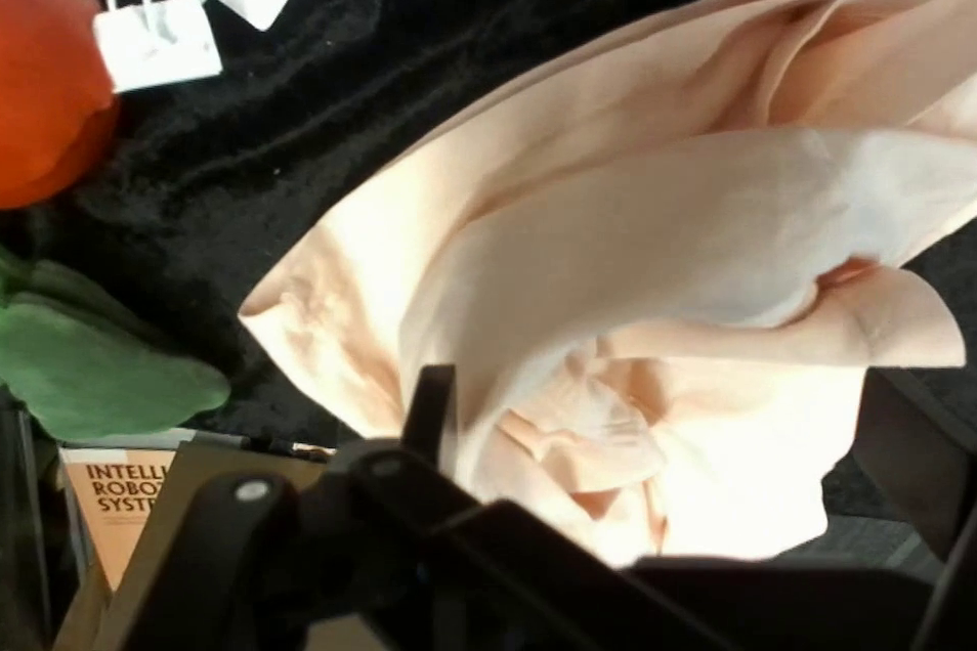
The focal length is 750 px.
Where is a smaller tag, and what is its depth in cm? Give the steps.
Position in the image: (158, 48)
Endpoints: (101, 54), (212, 33)
Apparent size = sqrt((212 - 101)**2 + (54 - 33)**2) = 113 px
Real size ~ 2.8 cm
Distance from the camera = focal length * real size / apparent size = 750 * 2.8 / 113 = 18.6 cm
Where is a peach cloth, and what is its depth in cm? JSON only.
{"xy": [594, 250], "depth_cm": 18.8}
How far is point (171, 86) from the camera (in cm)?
22.7
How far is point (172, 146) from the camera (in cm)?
23.9
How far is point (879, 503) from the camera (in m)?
0.362
